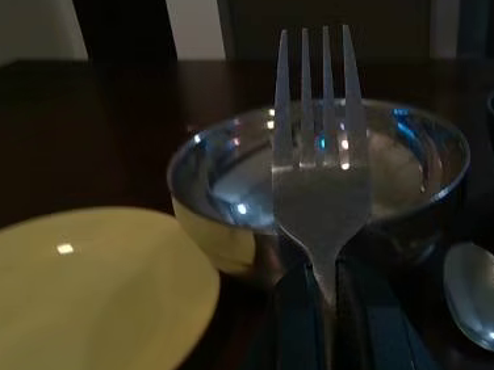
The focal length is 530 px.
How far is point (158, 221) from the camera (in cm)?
35.0
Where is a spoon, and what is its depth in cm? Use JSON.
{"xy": [493, 311], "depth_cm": 24.6}
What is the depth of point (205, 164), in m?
0.309
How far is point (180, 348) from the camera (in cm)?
24.0
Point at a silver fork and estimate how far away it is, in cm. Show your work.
Pixel: (321, 175)
Edge pixels: (273, 207), (370, 201)
Size in pixels = √((370 − 273)² + (207 − 201)²) = 97 px
True size ≈ 2.2 cm
Depth = focal length × true size / size in pixels = 530 × 2.2 / 97 = 12.0 cm
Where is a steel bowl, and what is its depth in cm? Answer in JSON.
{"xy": [218, 171], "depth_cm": 31.5}
